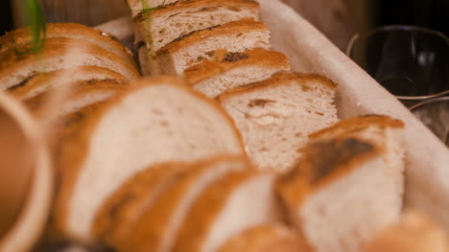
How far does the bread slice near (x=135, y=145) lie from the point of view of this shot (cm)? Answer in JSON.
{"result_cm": 36.1}

